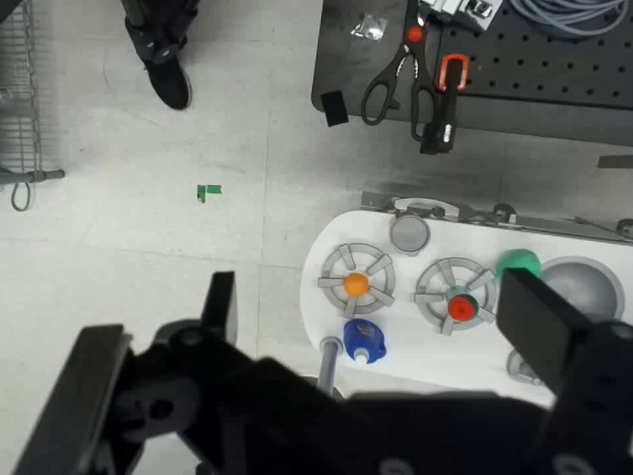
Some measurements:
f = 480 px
how far past the surface at 537,113 is the surface at 180,126, depth-wise
approximately 0.782 metres
How long would a straight line from the surface at 537,113 to the surface at 180,126 be?
approximately 1.034 metres
Is the surface at 573,314 or is the surface at 581,241 the farther one from the camera?
the surface at 581,241
Distance of the surface at 172,86 from camera < 0.5 metres? True or false?
false
How far is the surface at 537,394 from me, looking through this camera?
approximately 0.899 metres
Give the depth of the surface at 623,72 relative to the camera.
approximately 0.564 metres
